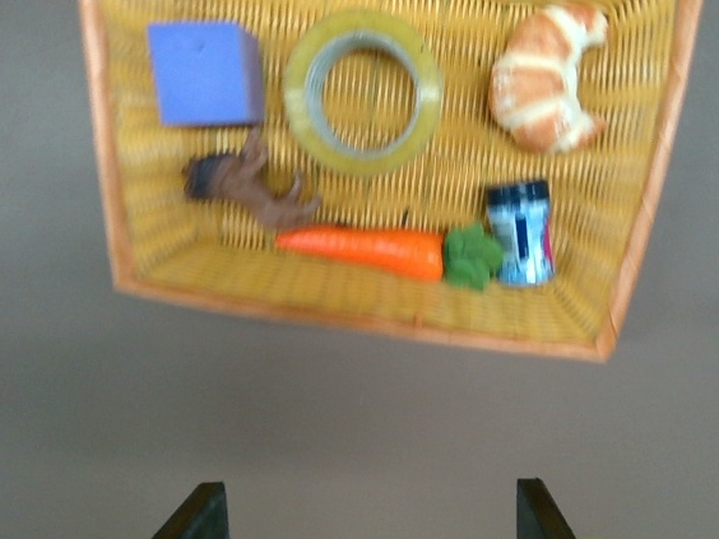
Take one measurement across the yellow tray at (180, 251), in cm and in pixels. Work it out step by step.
Physical size ~ 39.7 cm
Edge pixels: (101, 180), (663, 180)
Size in the image = 663 - 101 = 562 px
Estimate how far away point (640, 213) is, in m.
0.355
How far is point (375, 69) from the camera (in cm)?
38.2
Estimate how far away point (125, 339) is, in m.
0.462
